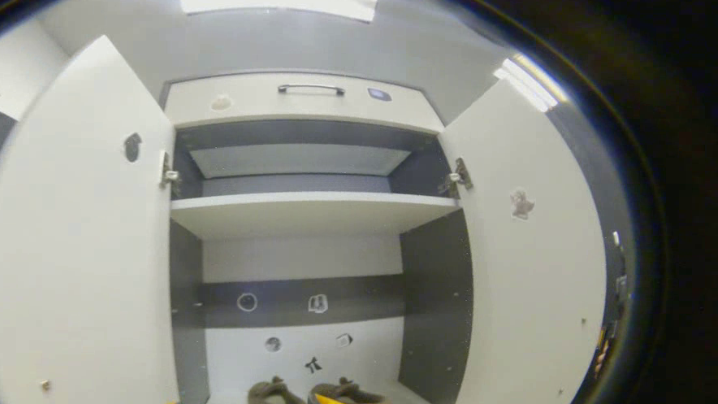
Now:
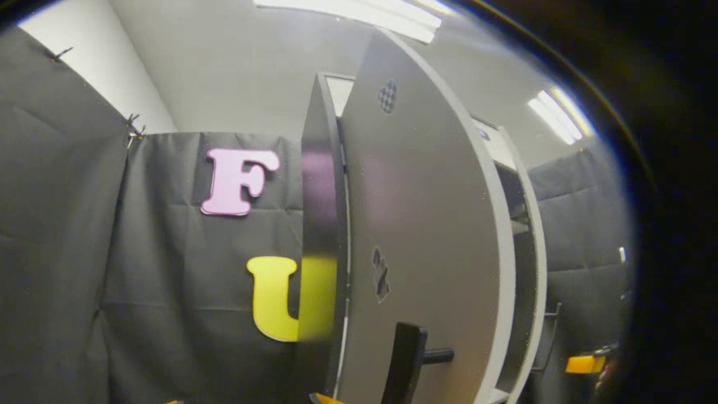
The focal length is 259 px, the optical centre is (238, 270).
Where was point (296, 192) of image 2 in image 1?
hidden
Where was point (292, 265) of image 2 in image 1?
hidden
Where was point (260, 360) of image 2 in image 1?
hidden
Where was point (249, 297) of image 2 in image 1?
hidden
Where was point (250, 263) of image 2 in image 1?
hidden
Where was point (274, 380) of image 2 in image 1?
hidden
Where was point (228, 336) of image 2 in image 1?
hidden
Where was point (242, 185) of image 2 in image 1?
hidden
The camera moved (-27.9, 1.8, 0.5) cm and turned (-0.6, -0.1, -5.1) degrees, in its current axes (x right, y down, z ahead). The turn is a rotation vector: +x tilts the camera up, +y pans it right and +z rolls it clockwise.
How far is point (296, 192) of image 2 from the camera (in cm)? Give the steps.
Match in image 1: hidden, so can't triangulate
Estimated depth ≈ 100.5 cm
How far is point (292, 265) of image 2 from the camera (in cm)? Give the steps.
Match in image 1: hidden, so can't triangulate
Estimated depth ≈ 94.4 cm
